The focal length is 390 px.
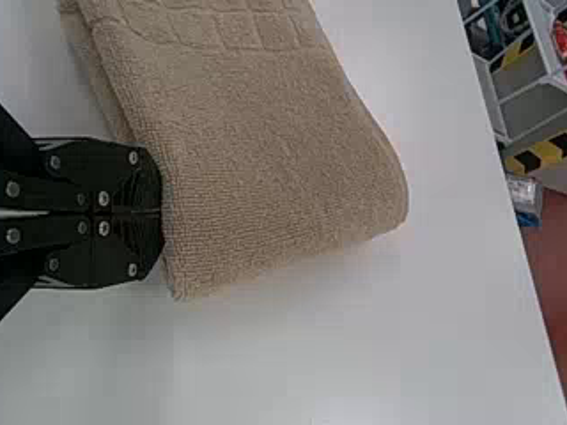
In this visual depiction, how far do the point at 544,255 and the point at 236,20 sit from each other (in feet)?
7.52

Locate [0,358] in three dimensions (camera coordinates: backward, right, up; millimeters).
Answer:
(-169, -121, -63)

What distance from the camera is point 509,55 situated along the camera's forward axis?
2078 mm

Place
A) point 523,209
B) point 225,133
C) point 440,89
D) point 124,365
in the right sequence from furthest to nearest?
point 523,209 > point 440,89 > point 225,133 > point 124,365

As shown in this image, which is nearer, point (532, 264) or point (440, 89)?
point (440, 89)

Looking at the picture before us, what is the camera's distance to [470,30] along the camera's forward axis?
7.625 ft

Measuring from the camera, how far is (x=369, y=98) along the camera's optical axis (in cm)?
35.5

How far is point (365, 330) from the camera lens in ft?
0.88

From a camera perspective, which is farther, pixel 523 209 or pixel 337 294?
pixel 523 209

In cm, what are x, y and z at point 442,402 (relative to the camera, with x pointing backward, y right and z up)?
(-28.0, 11.8, -14.2)

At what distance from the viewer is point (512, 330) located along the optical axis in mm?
342

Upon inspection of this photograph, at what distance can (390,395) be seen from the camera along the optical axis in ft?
0.85

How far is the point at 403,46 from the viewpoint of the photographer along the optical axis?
1.353 ft

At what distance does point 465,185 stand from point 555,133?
1.85m

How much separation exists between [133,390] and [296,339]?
0.317 feet

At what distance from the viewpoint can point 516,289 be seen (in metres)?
0.36

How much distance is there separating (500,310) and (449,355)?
0.09 metres

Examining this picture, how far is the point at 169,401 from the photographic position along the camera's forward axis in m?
0.19

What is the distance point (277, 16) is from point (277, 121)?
9.5cm

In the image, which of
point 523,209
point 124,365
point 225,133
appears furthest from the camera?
point 523,209

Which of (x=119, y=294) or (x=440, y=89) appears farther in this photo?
(x=440, y=89)

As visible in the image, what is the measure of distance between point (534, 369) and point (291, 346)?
0.827ft

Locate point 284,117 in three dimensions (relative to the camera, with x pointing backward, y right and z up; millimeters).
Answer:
(-264, 1, 65)
